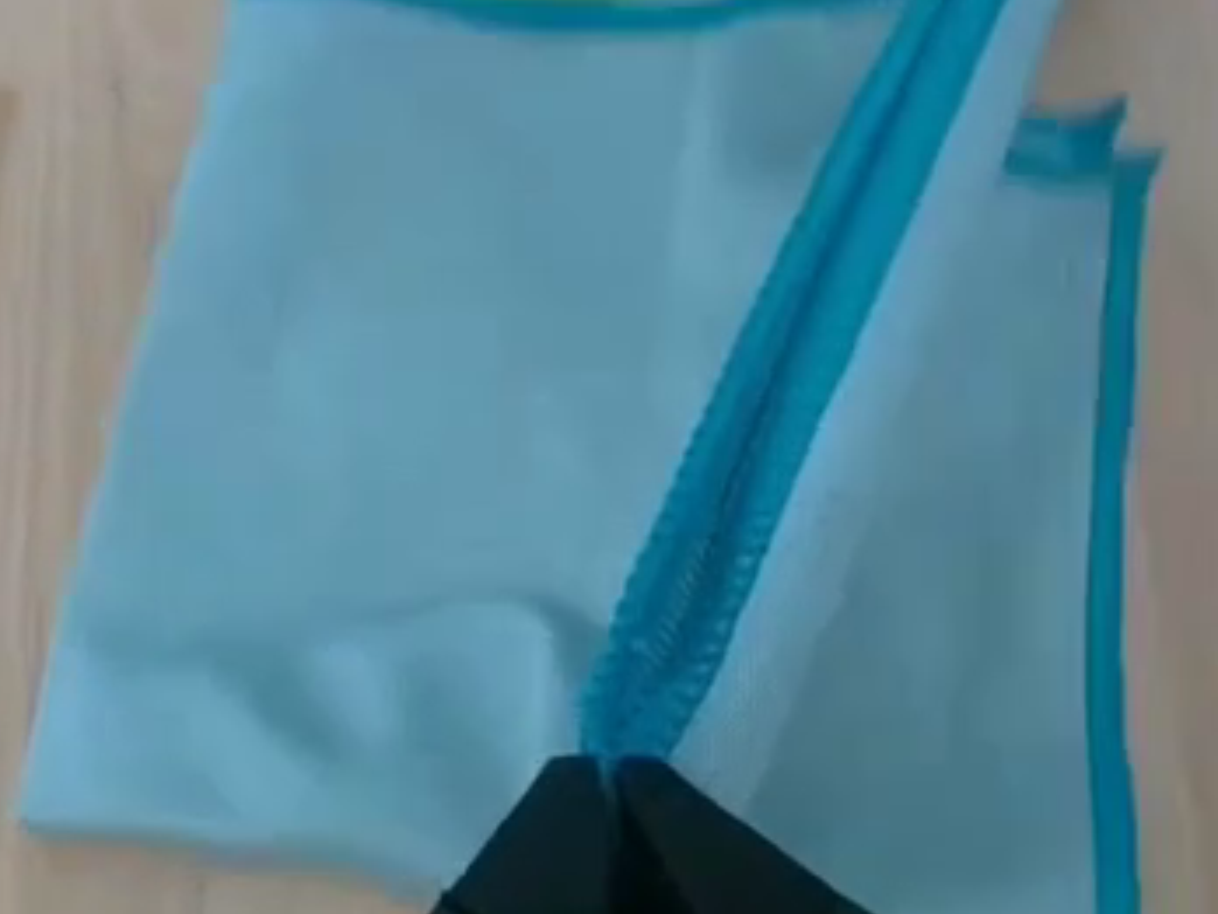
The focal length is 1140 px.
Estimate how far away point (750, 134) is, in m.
0.235
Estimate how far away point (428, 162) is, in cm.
24.1
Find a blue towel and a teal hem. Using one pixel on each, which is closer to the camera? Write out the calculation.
Blue towel: pixel (617, 464), depth ≈ 22.0 cm
Teal hem: pixel (1114, 842), depth ≈ 19.5 cm
Depths: 19.5 < 22.0
Closer: teal hem
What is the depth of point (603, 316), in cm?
22.8
